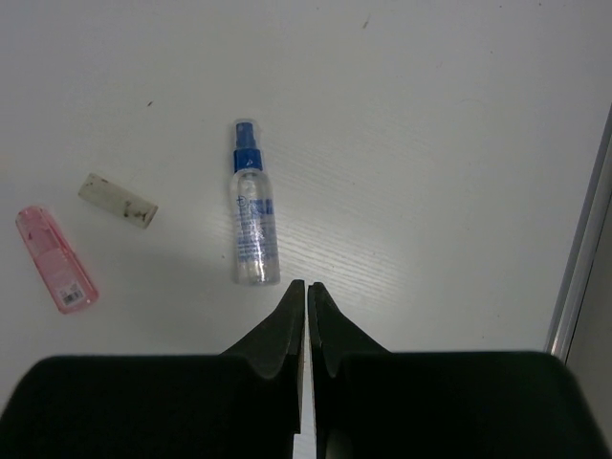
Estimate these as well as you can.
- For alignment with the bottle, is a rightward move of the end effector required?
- no
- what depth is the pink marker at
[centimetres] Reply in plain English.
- Approximately 27.4 cm.
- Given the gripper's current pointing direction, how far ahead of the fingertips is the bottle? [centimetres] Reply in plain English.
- 11.8 cm or so.
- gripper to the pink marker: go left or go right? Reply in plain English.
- Going by the photo, left.
